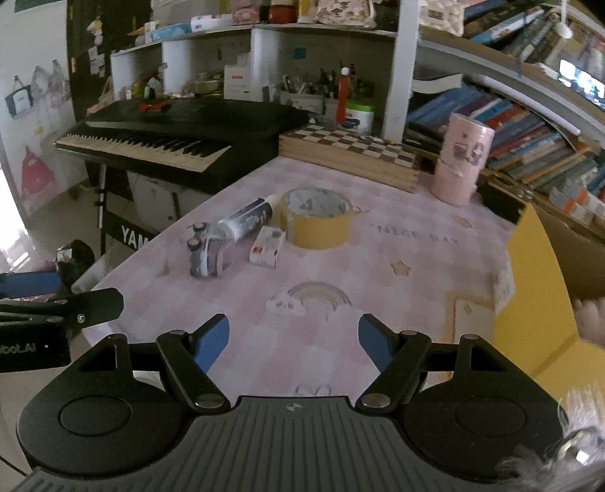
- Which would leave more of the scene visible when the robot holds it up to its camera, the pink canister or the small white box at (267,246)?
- the small white box
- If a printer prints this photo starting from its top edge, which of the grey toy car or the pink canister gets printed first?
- the pink canister
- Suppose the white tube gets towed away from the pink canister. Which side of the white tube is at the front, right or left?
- left
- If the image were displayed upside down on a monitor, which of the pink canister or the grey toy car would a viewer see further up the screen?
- the grey toy car
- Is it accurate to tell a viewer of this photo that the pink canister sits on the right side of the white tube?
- yes
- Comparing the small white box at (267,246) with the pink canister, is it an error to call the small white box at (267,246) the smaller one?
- no
